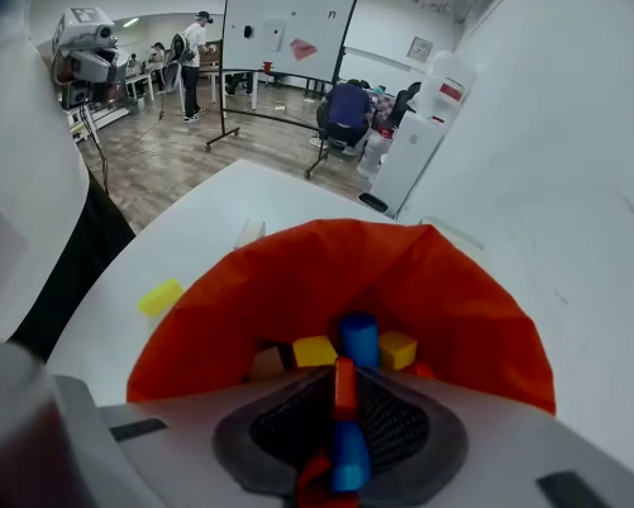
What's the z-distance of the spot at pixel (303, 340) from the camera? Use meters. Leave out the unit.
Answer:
0.134
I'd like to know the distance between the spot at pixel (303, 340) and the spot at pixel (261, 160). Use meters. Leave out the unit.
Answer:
2.108
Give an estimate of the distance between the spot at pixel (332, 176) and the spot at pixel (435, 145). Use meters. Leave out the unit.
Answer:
1.051
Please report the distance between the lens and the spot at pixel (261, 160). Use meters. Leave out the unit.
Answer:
1.881
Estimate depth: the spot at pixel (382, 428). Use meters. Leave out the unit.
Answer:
0.069
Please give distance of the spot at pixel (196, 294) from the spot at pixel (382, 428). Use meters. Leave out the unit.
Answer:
0.112
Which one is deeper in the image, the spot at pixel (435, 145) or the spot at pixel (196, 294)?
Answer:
spot at pixel (435, 145)
